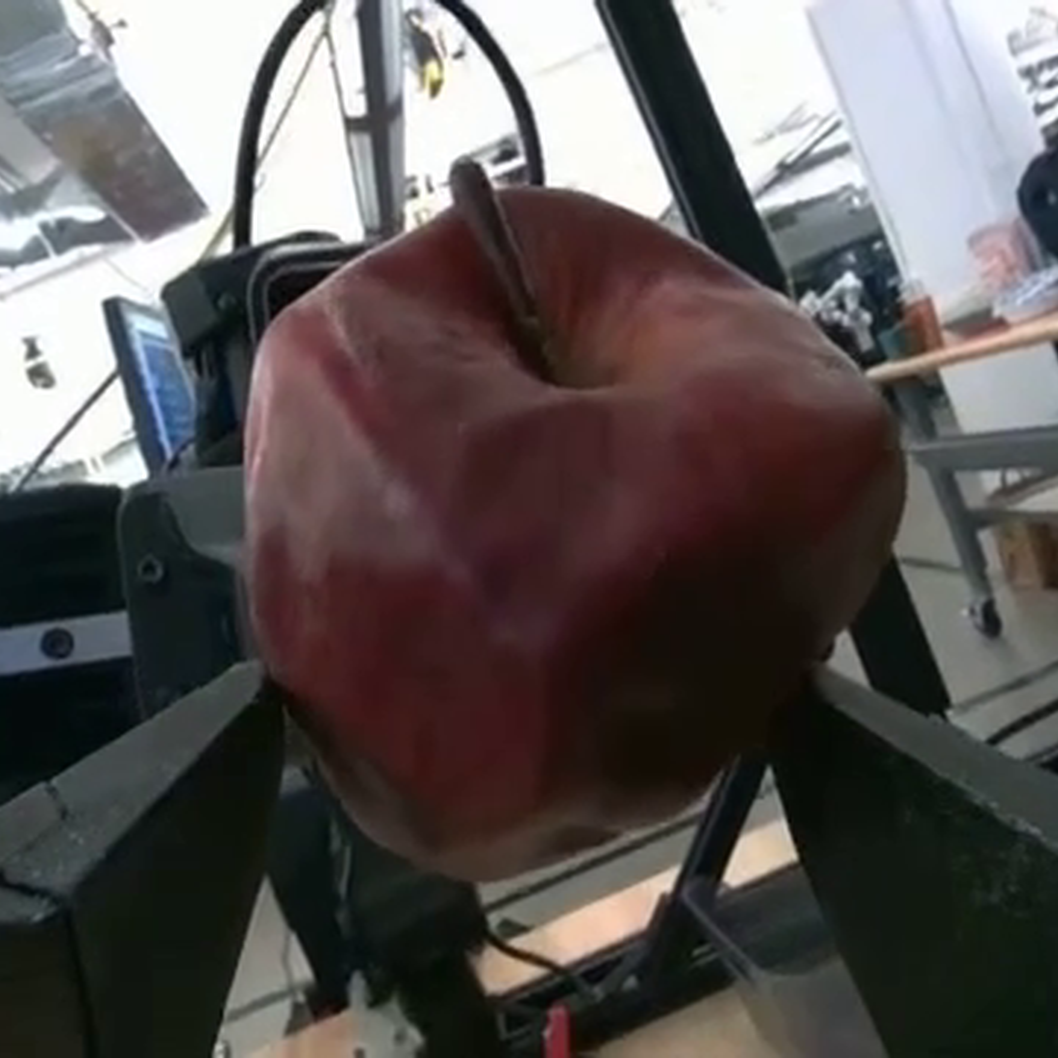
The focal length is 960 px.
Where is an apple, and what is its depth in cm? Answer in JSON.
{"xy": [556, 530], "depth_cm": 8.1}
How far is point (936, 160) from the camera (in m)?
3.550
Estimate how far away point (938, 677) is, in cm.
61.1
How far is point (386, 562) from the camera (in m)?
0.085
